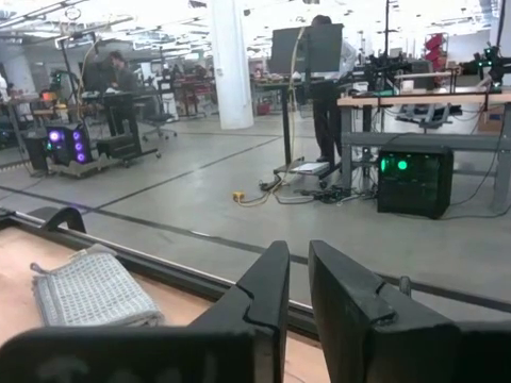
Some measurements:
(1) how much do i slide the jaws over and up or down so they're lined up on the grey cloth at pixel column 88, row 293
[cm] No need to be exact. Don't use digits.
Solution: twenty-one centimetres to the left / nineteen centimetres down
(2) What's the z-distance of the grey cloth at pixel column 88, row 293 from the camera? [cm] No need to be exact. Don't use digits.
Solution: forty centimetres
